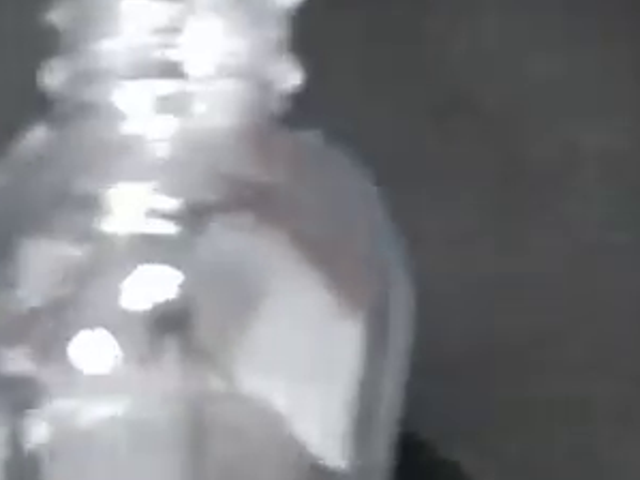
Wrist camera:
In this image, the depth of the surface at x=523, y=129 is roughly 12 centimeters.
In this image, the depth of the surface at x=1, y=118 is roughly 11 centimeters.
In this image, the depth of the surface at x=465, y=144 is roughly 12 centimeters.
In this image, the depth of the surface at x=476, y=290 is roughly 13 centimeters.
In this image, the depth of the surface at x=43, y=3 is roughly 11 centimeters.
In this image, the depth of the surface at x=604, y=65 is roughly 12 centimeters.
